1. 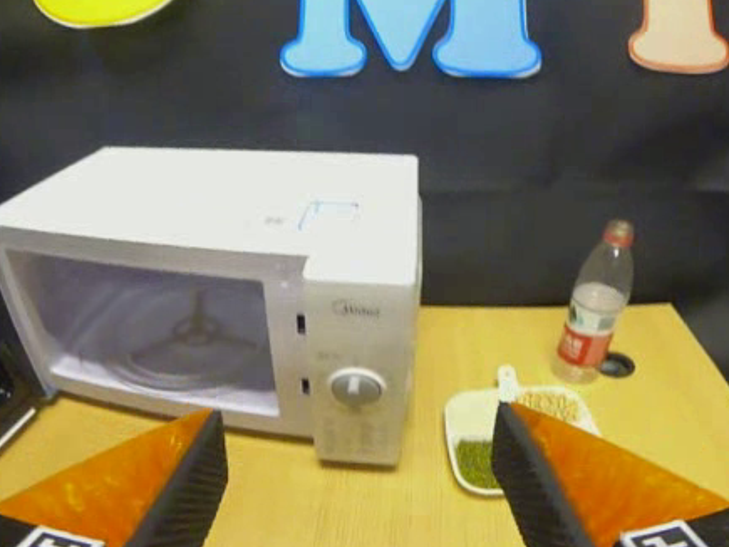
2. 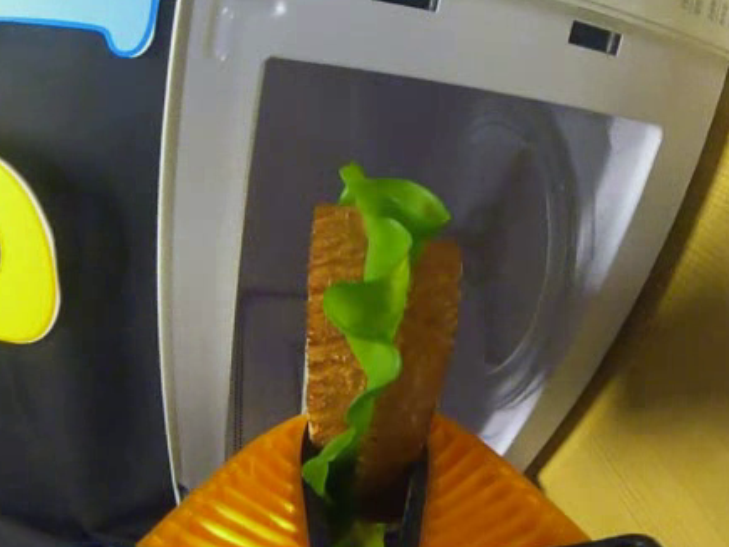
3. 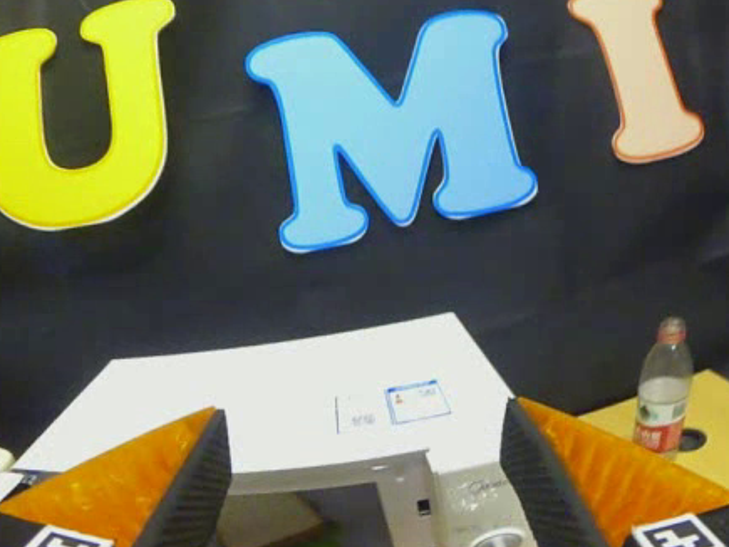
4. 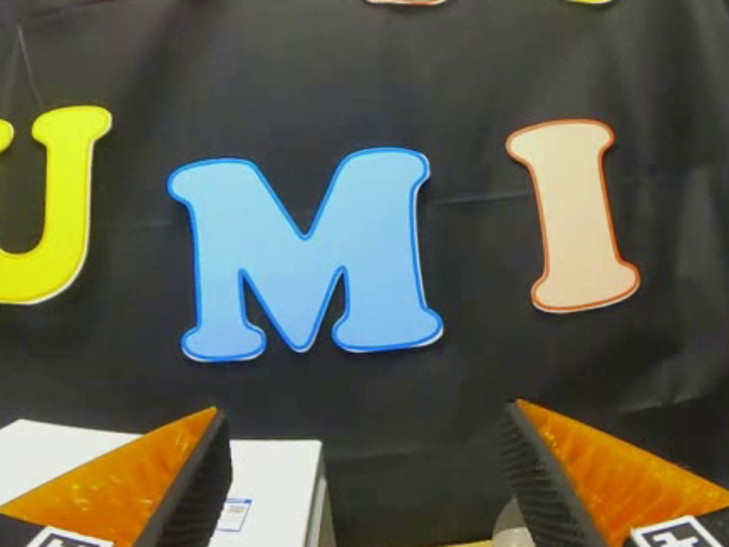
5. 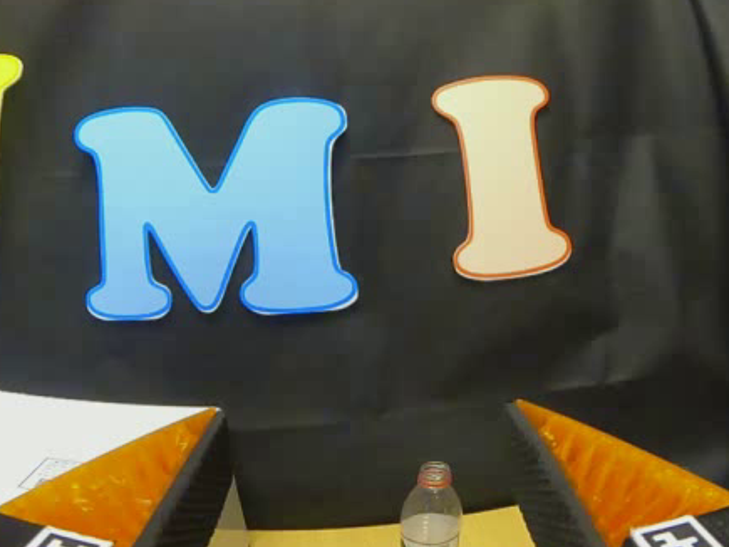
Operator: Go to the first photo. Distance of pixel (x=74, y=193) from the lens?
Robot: about 19.0 inches
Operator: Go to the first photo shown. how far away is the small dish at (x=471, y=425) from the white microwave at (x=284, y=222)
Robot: about 11.4 inches
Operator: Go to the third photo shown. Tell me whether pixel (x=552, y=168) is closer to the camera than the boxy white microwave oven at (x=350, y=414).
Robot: no
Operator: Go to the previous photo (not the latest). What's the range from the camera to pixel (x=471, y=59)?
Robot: about 27.1 inches
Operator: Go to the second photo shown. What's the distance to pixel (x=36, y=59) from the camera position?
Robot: about 16.0 inches
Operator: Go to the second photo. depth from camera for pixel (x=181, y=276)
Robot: about 7.1 inches
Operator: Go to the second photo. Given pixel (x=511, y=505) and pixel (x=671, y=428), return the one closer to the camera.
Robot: pixel (x=511, y=505)
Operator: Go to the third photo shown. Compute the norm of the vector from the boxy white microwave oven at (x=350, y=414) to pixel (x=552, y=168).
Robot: about 18.1 inches
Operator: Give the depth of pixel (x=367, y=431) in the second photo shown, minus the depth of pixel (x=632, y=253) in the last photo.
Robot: -22.6 inches
